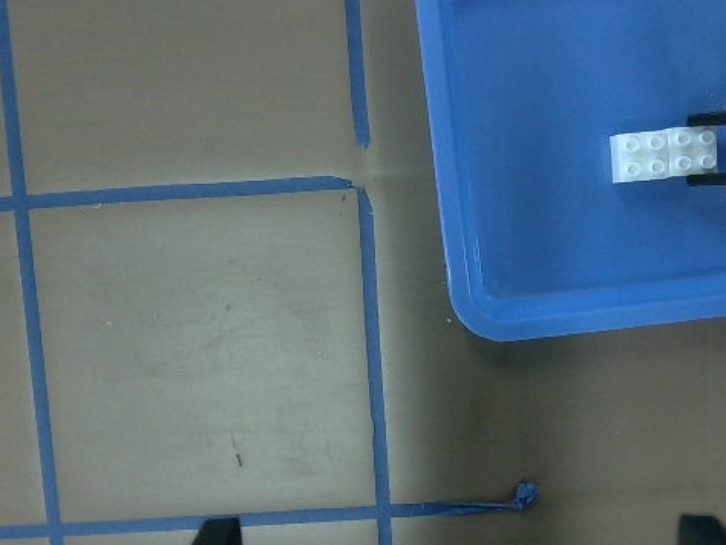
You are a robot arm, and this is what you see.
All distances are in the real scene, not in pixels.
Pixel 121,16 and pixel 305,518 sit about 37.9 centimeters from each other.
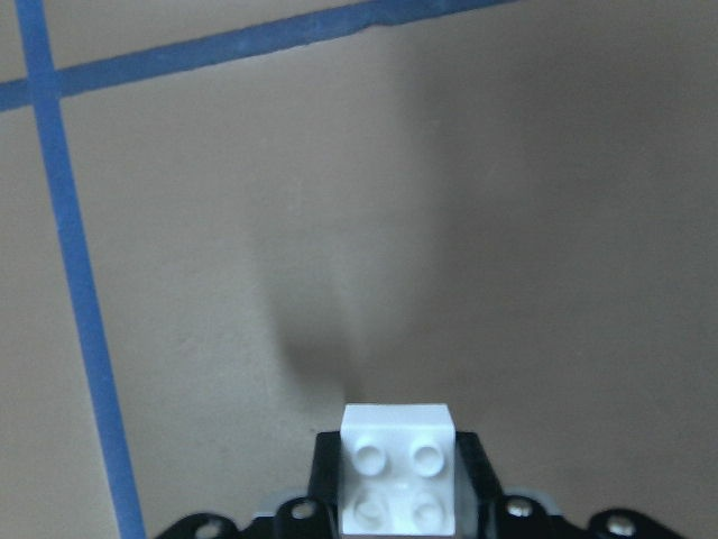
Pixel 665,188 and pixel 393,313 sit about 10.5 centimeters from each other.
